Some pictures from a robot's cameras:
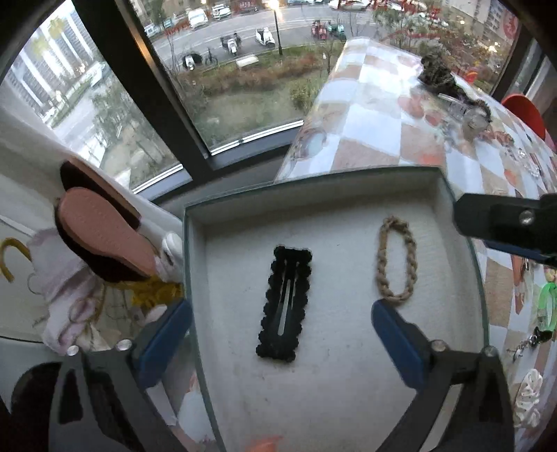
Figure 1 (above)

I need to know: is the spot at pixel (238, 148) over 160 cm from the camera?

No.

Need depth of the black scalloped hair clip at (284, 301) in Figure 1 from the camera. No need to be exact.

Approximately 15 cm.

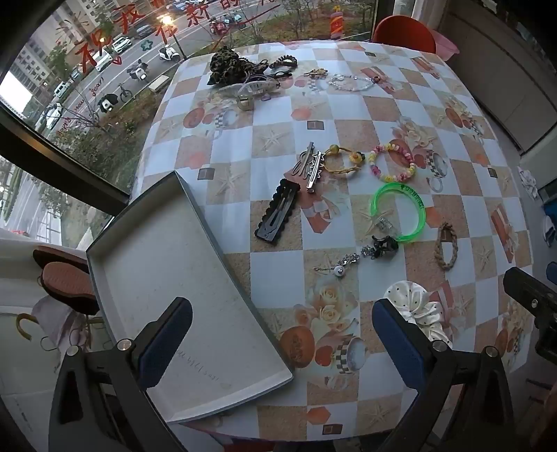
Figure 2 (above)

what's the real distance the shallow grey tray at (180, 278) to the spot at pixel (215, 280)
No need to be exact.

approx 5 cm

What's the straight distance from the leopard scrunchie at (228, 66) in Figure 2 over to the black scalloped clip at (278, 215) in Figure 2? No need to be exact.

32 cm or so.

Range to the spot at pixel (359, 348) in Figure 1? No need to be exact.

Its depth is about 13 cm.

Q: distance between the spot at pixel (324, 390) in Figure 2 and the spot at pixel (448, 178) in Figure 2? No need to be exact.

About 35 cm.

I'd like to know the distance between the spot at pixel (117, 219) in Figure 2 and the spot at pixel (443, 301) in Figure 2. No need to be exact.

I get 47 cm.

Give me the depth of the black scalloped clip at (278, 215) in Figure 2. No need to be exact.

Around 26 cm.

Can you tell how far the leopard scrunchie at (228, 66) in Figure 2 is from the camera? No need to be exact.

Maybe 31 cm.

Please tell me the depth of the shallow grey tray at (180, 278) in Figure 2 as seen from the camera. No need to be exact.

Roughly 25 cm from the viewpoint.

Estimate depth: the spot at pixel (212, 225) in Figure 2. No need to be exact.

Roughly 27 cm from the viewpoint.

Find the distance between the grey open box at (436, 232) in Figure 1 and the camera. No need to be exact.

15 cm from the camera.

